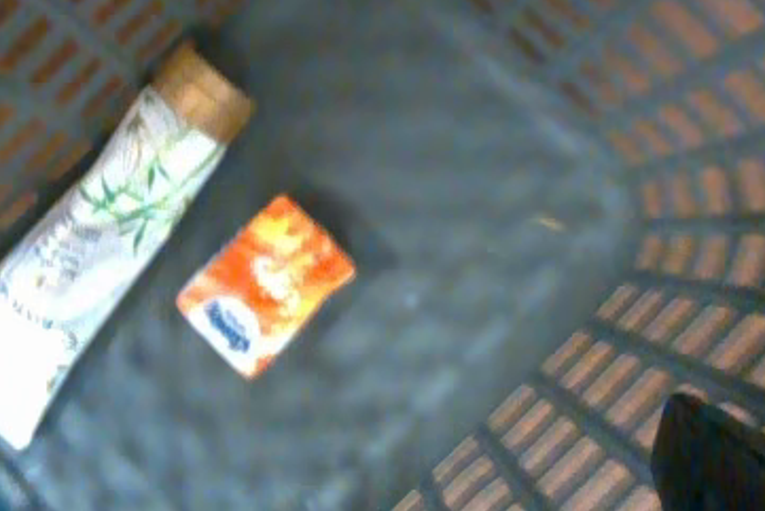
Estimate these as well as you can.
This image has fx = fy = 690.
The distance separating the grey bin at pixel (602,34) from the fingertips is 9 in.
